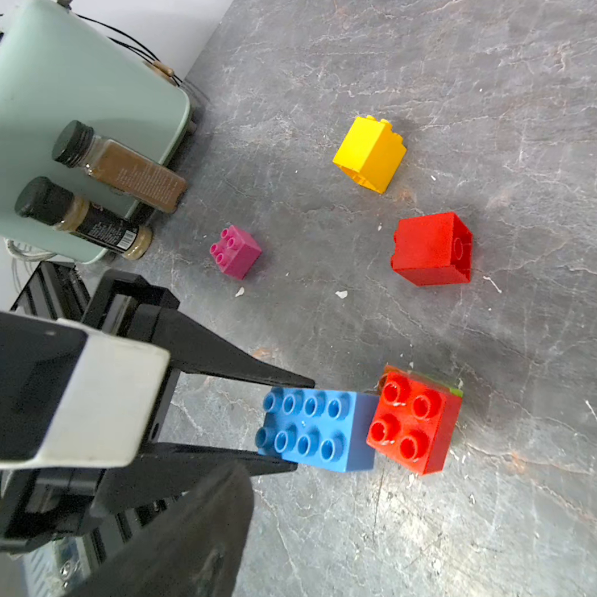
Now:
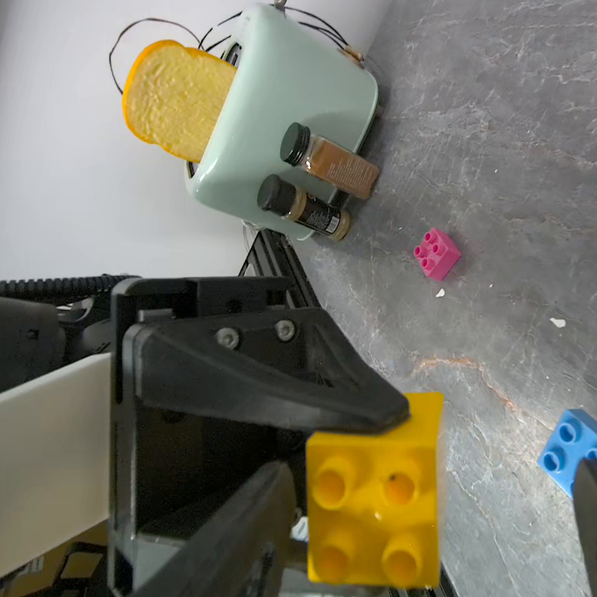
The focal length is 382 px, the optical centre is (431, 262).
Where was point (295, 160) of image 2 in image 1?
[70, 160]
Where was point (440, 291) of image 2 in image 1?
[240, 290]
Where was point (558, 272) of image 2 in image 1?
[343, 250]
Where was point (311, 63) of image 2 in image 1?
[101, 64]
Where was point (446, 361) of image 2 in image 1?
hidden
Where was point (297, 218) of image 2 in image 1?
[74, 229]
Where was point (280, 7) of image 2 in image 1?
[63, 3]
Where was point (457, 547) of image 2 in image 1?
hidden
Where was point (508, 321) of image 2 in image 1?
[300, 303]
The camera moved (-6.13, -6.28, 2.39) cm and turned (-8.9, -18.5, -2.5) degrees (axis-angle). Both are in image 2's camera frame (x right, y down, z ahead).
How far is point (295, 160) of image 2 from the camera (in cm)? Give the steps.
Match in image 1: (70, 160)
Lens distortion: small, but non-square pixels can throw off triangulation
Depth ≈ 40.9 cm
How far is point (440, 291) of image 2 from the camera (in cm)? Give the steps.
Match in image 1: (240, 290)
Lens distortion: small
Without the rotation = (240, 290) rotated by (8.9, 18.5, 2.5) degrees = (377, 225)
Disparity in y = 225 − 291 = -66 px
Pixels from centre = 225 − 262 = -37 px
Depth = (focal length × move down − pixels from centre × move ahead) ÷ disparity = (382 × (-6.28) − (-37) × 2.39) ÷ (-66) = (-2398.96 − (-88.43)) ÷ (-66) = -2310.53 ÷ (-66) = 35.0 cm
